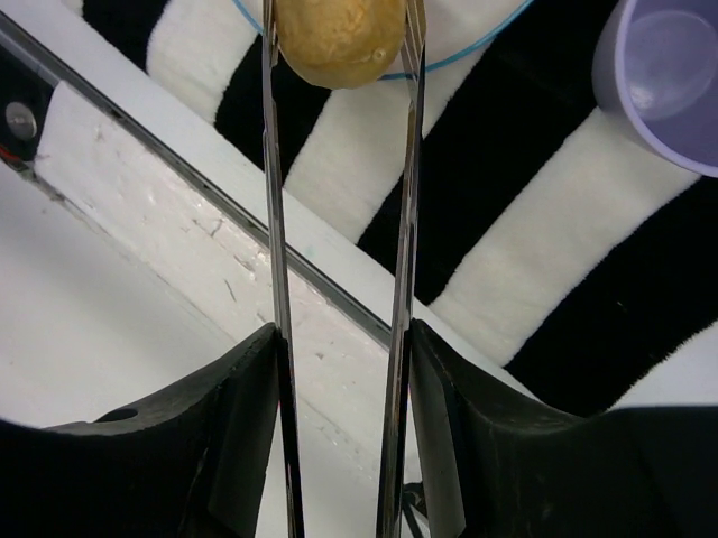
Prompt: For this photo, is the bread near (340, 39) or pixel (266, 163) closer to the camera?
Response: the bread near (340, 39)

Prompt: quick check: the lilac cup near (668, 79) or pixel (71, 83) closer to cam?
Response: the lilac cup near (668, 79)

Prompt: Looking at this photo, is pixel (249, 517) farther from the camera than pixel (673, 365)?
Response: no

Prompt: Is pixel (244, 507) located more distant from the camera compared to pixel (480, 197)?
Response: no

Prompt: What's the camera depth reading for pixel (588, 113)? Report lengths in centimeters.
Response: approx. 21.8 cm

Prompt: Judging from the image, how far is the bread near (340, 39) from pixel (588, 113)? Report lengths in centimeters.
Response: approx. 13.3 cm

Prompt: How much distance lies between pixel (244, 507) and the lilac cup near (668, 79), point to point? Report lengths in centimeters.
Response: approx. 24.4 cm

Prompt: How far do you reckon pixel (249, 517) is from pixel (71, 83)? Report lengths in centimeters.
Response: approx. 35.1 cm

